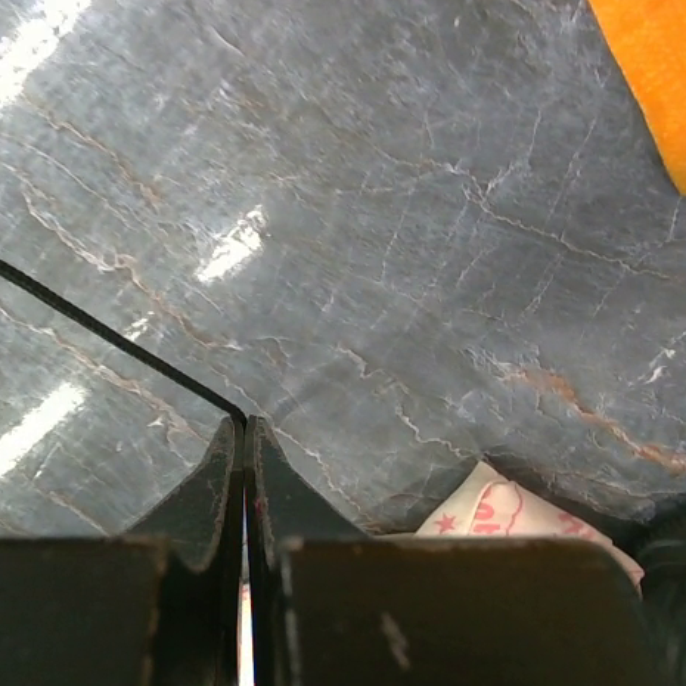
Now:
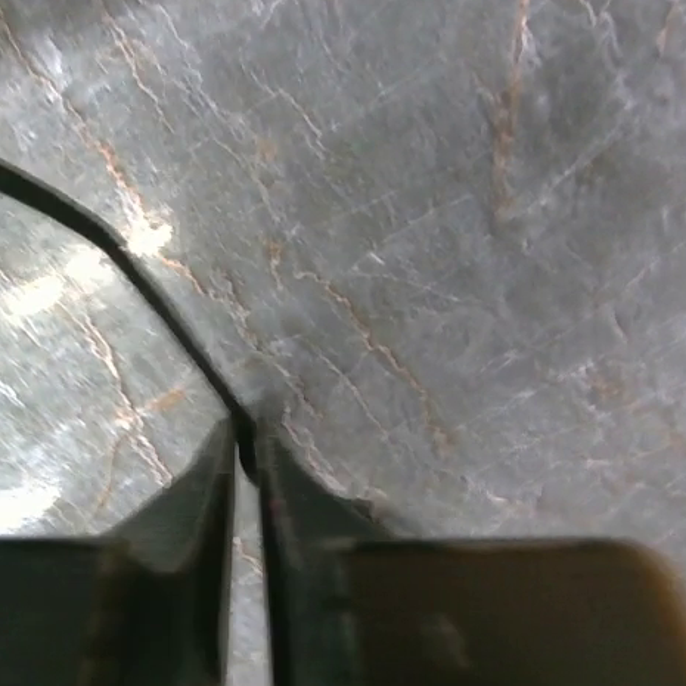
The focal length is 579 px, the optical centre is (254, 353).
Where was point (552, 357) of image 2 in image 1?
[192, 89]
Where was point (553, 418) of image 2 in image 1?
[225, 145]
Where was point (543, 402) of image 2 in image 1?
[208, 133]
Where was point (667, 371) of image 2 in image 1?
[293, 70]
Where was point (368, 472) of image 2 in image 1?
[111, 241]
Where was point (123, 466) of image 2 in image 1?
out of view
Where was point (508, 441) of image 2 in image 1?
[201, 179]
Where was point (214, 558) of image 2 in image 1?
on the gripper
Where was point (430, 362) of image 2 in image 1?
[103, 124]
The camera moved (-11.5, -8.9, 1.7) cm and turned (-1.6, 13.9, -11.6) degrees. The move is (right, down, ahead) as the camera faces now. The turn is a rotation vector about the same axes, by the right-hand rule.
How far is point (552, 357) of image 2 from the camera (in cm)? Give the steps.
Match in image 1: (192, 89)
Lens distortion: small
Without the rotation = (192, 89) rotated by (1.6, -13.9, 11.6) degrees = (103, 34)
Parallax in x = 103 - 552 = -449 px
Pixels from centre = 103 - 254 = -151 px
Depth = (focal length * move right - pixels from centre * move ahead) / parallax = (579 * (-11.5) - (-151) * 1.7) / (-449) = (-6658.5 - (-256.7)) / (-449) = -6401.8 / (-449) = 14.3 cm
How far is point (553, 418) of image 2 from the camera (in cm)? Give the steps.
Match in image 1: (225, 145)
Lens distortion: small
Without the rotation = (225, 145) rotated by (1.6, -13.9, 11.6) degrees = (127, 103)
Parallax in x = 127 - 553 = -426 px
Pixels from centre = 127 - 254 = -127 px
Depth = (focal length * move right - pixels from centre * move ahead) / parallax = (579 * (-11.5) - (-127) * 1.7) / (-426) = (-6658.5 - (-215.9)) / (-426) = -6442.6 / (-426) = 15.1 cm
